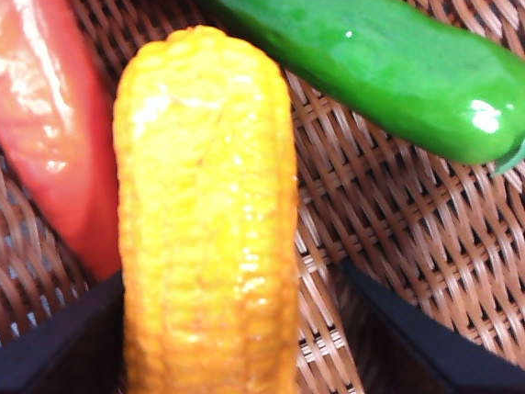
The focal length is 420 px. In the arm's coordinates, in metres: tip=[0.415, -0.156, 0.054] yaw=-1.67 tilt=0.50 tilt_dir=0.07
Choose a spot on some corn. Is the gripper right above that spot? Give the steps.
Corn: pixel (207, 219)
Where the gripper would land: (241, 274)
Error right in the picture ≈ -0.004 m
Error up in the picture ≈ 0.015 m
Picture right, in the arm's axes = (cos(yaw), sin(yaw)) = (cos(-1.67), sin(-1.67)) = (-0.099, -0.995)
Picture up, in the arm's axes = (-sin(yaw), cos(yaw)) = (0.995, -0.099)
Move = error right * picture right + error up * picture up = -0.004 * (-0.099, -0.995) + 0.015 * (0.995, -0.099) = (0.015, 0.002) m
New position = tip + move = (0.415, -0.156) + (0.015, 0.002) = (0.430, -0.154) m
Distance to move = sqrt(0.015^2 + 0.002^2) = 0.015 m
Lined up (within 0.02 m)? 0.015 < 0.02, so yes
